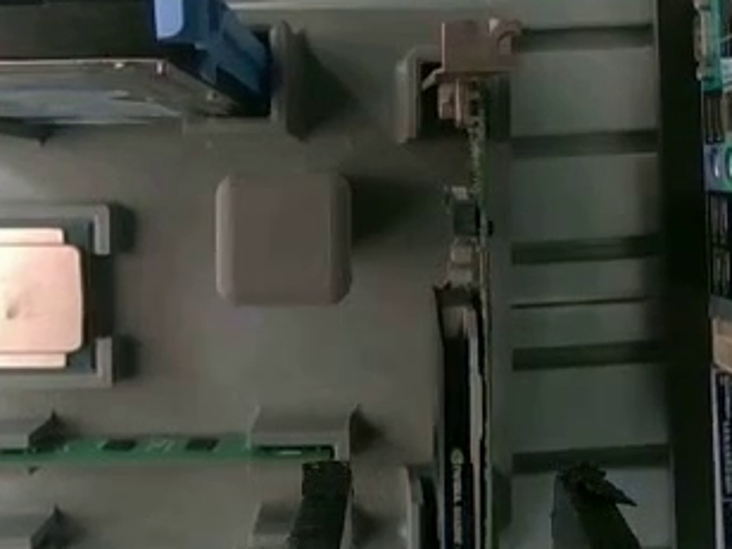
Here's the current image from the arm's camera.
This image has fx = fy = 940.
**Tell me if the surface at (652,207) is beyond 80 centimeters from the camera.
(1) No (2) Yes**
1

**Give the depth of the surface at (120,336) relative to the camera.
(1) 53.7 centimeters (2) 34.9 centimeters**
2

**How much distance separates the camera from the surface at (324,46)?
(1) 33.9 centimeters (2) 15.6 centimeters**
1

